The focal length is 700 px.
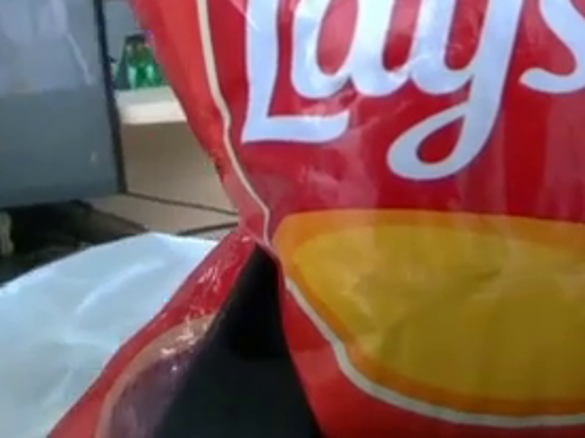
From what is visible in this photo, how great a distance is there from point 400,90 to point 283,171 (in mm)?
15

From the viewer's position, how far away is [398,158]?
0.065 meters

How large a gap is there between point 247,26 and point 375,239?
2.4 centimetres

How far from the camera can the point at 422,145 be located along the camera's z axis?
64mm

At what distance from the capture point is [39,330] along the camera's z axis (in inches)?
14.31

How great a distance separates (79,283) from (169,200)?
32.5cm

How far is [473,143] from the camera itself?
63 mm

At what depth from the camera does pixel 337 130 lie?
0.066 meters

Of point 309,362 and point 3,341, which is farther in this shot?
point 3,341

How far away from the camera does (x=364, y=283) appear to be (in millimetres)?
70

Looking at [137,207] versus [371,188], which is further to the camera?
[137,207]

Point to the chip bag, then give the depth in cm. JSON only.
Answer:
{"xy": [469, 69], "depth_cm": 6.1}

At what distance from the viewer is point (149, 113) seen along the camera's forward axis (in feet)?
1.912

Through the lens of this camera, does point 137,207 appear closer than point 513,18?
No

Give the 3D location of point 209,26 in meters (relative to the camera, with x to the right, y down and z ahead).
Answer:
(-0.008, -0.019, 0.069)

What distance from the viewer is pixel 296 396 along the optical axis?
0.080 metres

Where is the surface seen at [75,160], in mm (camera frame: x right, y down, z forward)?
(-171, -49, 610)
